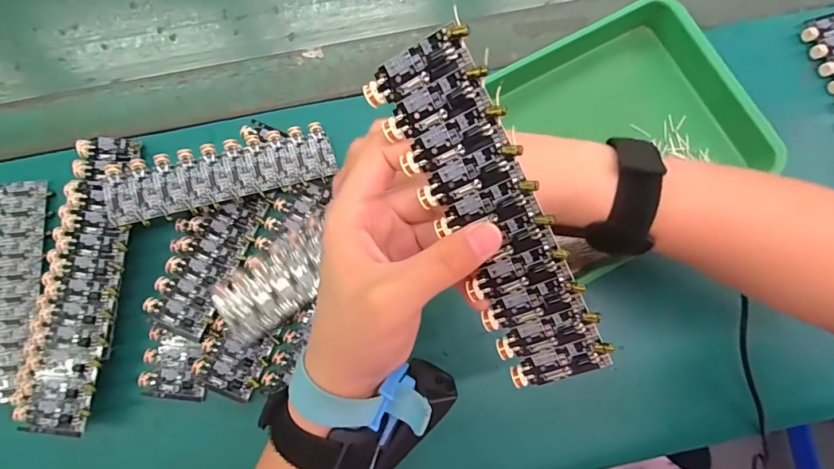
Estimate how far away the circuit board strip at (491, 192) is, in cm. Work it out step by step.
Edges: (412, 46), (566, 377)
True size ≈ 15.2 cm
Apparent size = sqrt((566 - 412)^2 + (377 - 46)^2) = 365 px
Focal length ≈ 440 px
Depth = focal length * true size / apparent size = 440 * 15.2 / 365 = 18.3 cm
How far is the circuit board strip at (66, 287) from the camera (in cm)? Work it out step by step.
Edges: (119, 137), (45, 432)
True size ≈ 20.9 cm
Apparent size = sqrt((119 - 45)^2 + (432 - 137)^2) = 304 px
Depth = focal length * true size / apparent size = 440 * 20.9 / 304 = 30.2 cm
